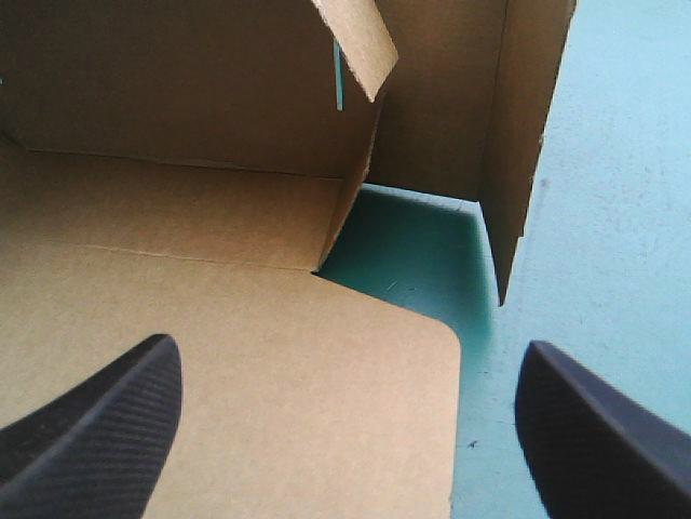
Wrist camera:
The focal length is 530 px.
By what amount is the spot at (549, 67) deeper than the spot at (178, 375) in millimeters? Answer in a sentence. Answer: With the spot at (178, 375) set to zero depth, the spot at (549, 67) sits at 96mm.
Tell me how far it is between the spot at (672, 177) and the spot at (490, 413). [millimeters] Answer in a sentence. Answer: The vector from the spot at (672, 177) to the spot at (490, 413) has a length of 249mm.
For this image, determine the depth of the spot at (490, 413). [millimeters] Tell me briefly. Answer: The depth of the spot at (490, 413) is 285mm.
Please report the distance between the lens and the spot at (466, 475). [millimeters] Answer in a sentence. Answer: Judging by eye, the spot at (466, 475) is 264mm from the camera.
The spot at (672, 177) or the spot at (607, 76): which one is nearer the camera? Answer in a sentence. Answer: In this photo, of the spot at (672, 177) and the spot at (607, 76), the one closer to the camera is the spot at (672, 177).
